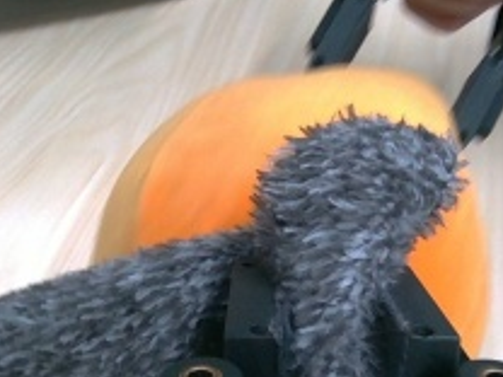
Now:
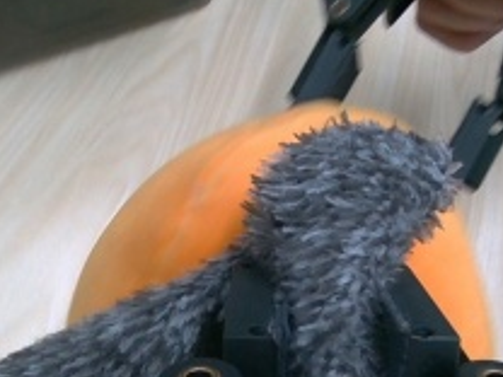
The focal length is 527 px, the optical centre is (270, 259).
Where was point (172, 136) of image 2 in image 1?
[155, 113]
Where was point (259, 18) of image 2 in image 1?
[245, 11]
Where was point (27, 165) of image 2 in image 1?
out of view
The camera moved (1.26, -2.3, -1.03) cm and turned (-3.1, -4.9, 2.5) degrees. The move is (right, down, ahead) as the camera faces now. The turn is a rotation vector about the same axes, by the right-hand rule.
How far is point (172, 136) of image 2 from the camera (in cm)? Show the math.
Same point in image 1: (155, 113)
Lens distortion: small
Without the rotation = (155, 113) rotated by (3.1, 4.9, -2.5) degrees = (193, 89)
Disparity in y = 89 - 136 = -47 px
Pixels from centre = 89 - 259 = -170 px
Depth = (focal length · move down - pixels from centre · move ahead) / disparity = (527 · (-2.3) - (-170) · (-1.03)) / (-47) = (-1212.1 - 175.1) / (-47) = -1387.2 / (-47) = 29.5 cm
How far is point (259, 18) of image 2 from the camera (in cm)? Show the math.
Same point in image 1: (245, 11)
Lens distortion: small
Without the rotation = (245, 11) rotated by (3.1, 4.9, -2.5) degrees = (278, -24)
Disparity in y = -24 - 18 = -42 px
Pixels from centre = -24 - 259 = -283 px
Depth = (focal length · move down - pixels from centre · move ahead) / disparity = (527 · (-2.3) - (-283) · (-1.03)) / (-42) = (-1212.1 - 291.49) / (-42) = -1503.59 / (-42) = 35.8 cm
